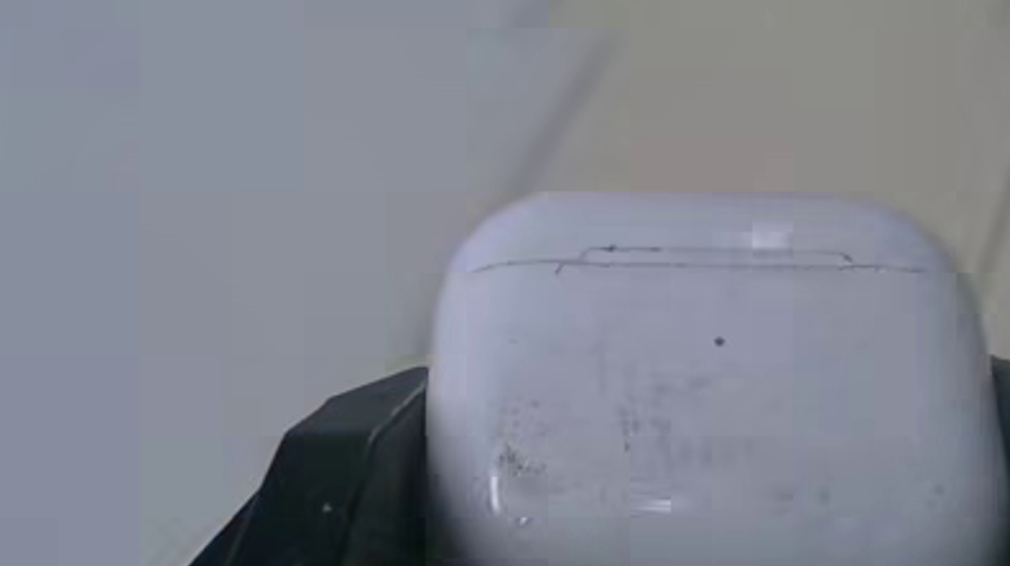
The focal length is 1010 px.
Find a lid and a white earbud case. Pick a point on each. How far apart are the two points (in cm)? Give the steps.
Lid: at (710, 228), depth ≈ 9.2 cm
White earbud case: at (715, 416), depth ≈ 8.0 cm
Offset across the image ≈ 1.6 cm
Depth offset = 9.2 − 8.0 = 1.2 cm
Total distance = √(offset across the image² + depth offset²) = √(1.6² + 1.2²) = 2.0 cm
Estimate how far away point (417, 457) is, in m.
0.084
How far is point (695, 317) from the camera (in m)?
0.085
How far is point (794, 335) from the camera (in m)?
0.085
